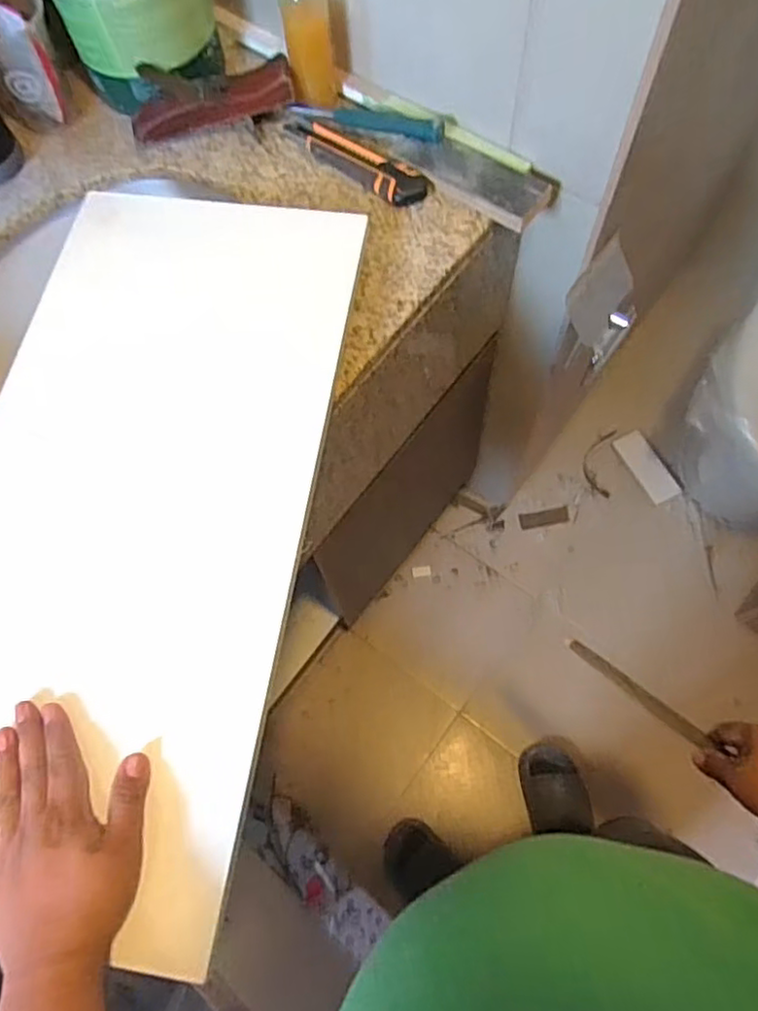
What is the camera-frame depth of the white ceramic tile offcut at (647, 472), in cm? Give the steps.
Edges: (622, 435), (670, 501)
Actual span across the line of sight ≈ 18.8 cm
Apparent span = √((670 − 622)² + (501 − 435)²) = 82 px
Focal length ≈ 640 px
Depth = focal length × actual span ÷ apparent span = 640 × 18.8 ÷ 82 = 146.7 cm
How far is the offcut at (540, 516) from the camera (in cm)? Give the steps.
Edges: (519, 523), (569, 513)
Actual span across the line of sight ≈ 11.8 cm
Apparent span = √((569 − 519)² + (523 − 513)²) = 51 px
Depth = focal length × actual span ÷ apparent span = 640 × 11.8 ÷ 51 = 148.1 cm
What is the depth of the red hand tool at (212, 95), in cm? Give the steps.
Edges: (134, 115), (292, 102)
Actual span across the line of sight ≈ 18.3 cm
Apparent span = √((292 − 134)² + (115 − 102)²) = 159 px
Depth = focal length × actual span ÷ apparent span = 640 × 18.3 ÷ 159 = 73.7 cm
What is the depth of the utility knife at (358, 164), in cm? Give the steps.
Edges: (283, 128), (424, 199)
Actual span across the line of sight ≈ 17.9 cm
Apparent span = √((424 − 283)² + (199 − 128)²) = 158 px
Depth = focal length × actual span ÷ apparent span = 640 × 17.9 ÷ 158 = 72.5 cm
